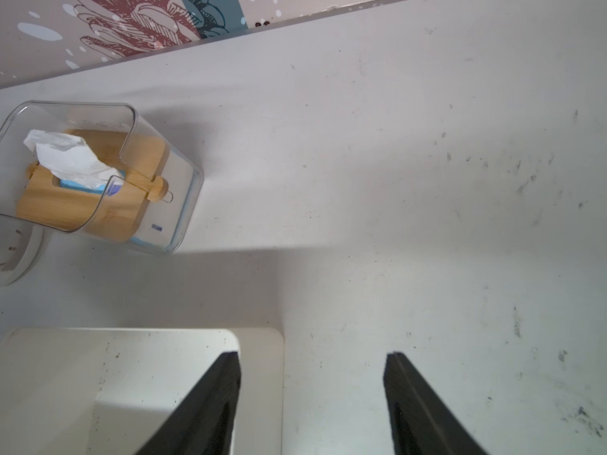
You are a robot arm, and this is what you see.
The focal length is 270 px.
Prompt: How far do I need to slide sideways to line up with the tissue paper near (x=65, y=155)?
Response: 8.7 inches left.

Prompt: In the direction the gripper is pointing, how far off is the tissue paper?
Response: 6.8 inches.

Prompt: What vertical jog, in the gripper's frame, puts the fingertips in line with the tissue paper?
Response: 0.9 inches up.

